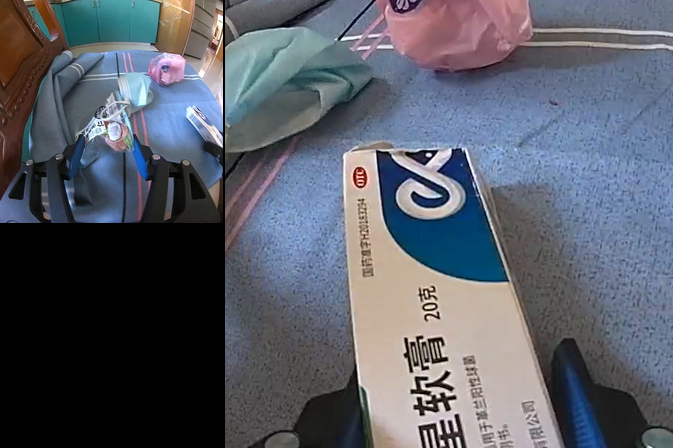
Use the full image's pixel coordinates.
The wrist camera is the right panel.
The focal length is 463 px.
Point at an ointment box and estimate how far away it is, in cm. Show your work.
Pixel: (449, 352)
Edges: (363, 404), (536, 358)
Size in pixels = sqrt((536 - 363)**2 + (404 - 358)**2) = 179 px
Real size ~ 4.1 cm
Distance from the camera = focal length * real size / size in pixels = 463 * 4.1 / 179 = 10.6 cm
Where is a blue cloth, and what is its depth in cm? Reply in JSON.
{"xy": [630, 172], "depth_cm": 15.4}
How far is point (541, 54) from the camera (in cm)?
20.8
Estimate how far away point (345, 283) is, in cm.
15.7
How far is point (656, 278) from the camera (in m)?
0.13
